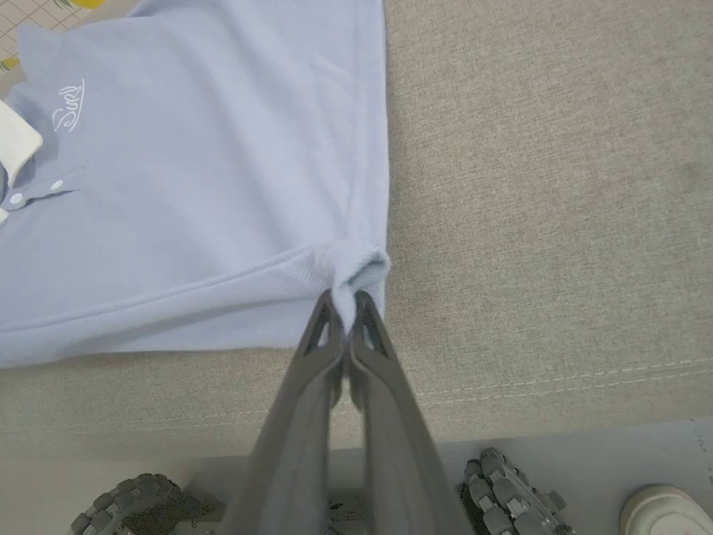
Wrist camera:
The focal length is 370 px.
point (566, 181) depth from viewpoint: 184 mm.
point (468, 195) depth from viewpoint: 193 mm.
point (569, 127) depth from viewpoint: 188 mm.
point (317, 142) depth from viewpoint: 215 mm.
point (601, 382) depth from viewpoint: 165 mm.
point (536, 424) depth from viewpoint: 177 mm.
